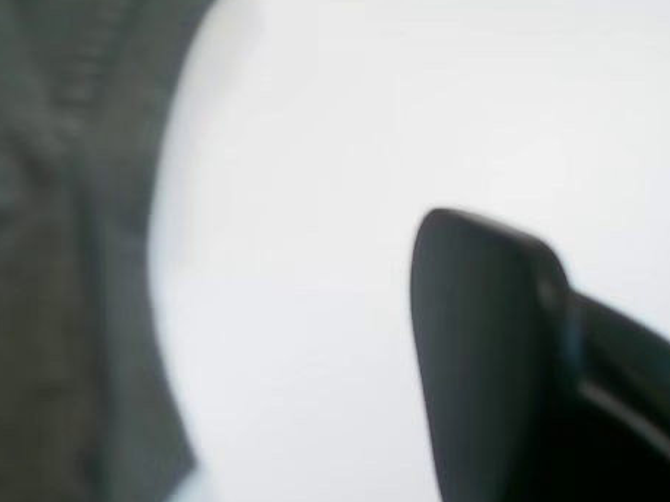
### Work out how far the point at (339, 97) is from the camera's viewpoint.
10.0 inches

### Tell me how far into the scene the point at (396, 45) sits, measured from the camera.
10.5 inches

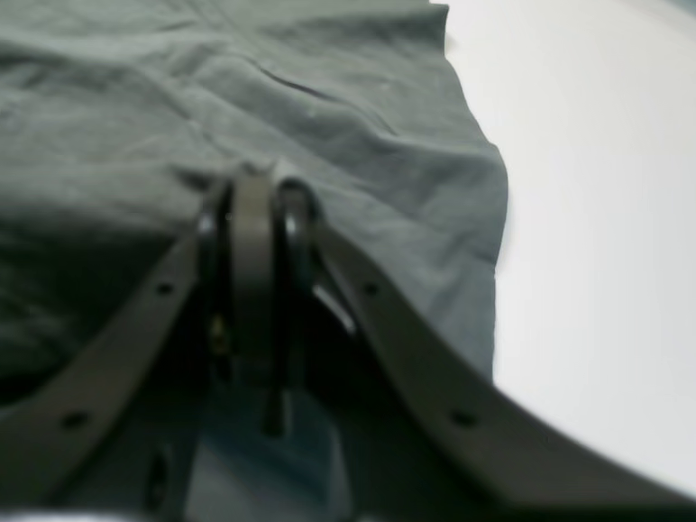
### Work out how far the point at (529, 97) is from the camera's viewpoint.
12.5 inches

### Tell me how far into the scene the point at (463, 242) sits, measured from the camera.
9.9 inches

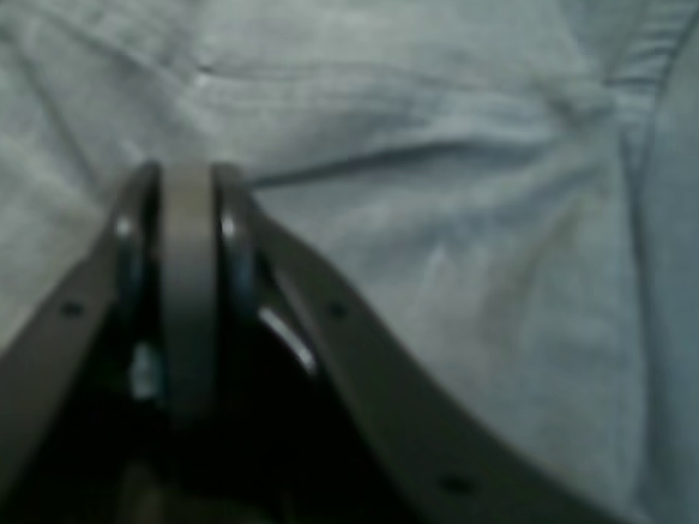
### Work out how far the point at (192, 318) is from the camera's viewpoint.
3.6 inches

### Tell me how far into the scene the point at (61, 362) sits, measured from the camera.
2.7 inches

